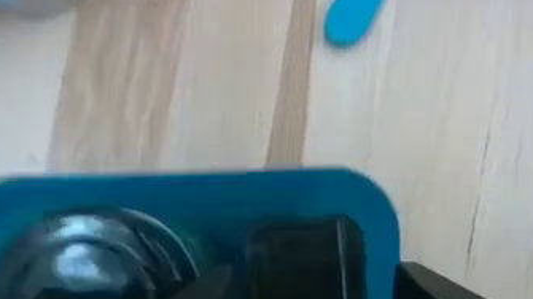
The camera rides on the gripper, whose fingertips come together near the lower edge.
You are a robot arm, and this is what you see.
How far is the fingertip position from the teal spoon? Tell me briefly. The teal spoon is 6.0 inches away.
